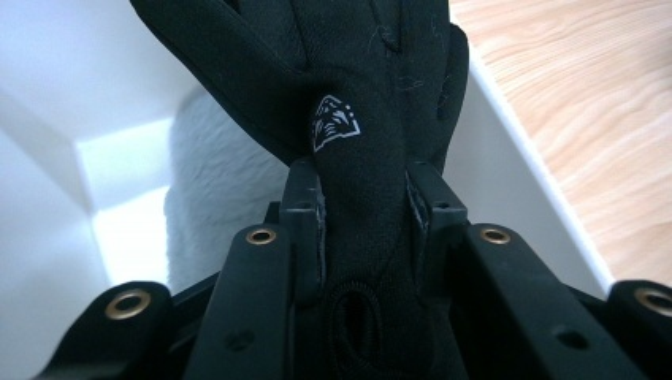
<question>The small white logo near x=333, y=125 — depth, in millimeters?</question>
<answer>The camera is 99 millimeters from the small white logo near x=333, y=125.</answer>
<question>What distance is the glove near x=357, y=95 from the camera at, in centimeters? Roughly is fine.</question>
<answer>10 centimeters, roughly.</answer>
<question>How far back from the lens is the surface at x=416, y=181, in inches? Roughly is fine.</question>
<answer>Maybe 4 inches.</answer>
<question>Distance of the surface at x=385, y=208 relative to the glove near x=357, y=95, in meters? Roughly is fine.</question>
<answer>Around 0.03 meters.</answer>
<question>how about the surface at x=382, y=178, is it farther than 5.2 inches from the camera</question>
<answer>No</answer>
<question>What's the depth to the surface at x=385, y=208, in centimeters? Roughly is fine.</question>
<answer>Roughly 9 centimeters.</answer>
